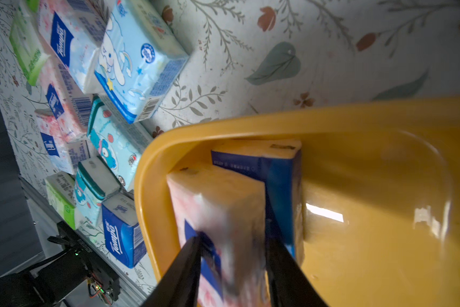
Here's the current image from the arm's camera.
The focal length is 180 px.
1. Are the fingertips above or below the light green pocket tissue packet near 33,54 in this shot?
The fingertips appear below the light green pocket tissue packet near 33,54 in the shot.
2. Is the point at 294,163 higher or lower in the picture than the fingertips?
The point at 294,163 is higher in the picture.
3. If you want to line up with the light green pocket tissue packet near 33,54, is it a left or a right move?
It's left for the light green pocket tissue packet near 33,54.
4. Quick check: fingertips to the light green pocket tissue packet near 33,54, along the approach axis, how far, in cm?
That'd be 15.0 cm.
